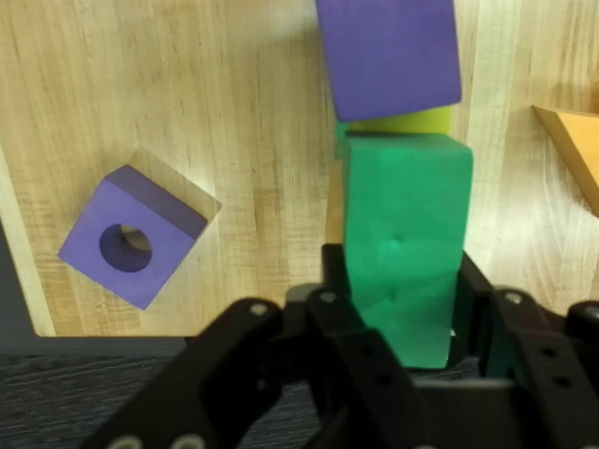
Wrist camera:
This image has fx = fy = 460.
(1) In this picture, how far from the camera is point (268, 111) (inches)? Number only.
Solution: 12.8
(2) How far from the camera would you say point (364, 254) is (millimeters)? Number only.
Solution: 147
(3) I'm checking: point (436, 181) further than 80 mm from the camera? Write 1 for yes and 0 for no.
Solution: 1
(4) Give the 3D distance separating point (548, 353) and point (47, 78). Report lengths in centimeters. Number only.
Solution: 35.5
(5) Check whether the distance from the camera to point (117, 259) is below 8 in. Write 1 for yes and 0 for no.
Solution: 0
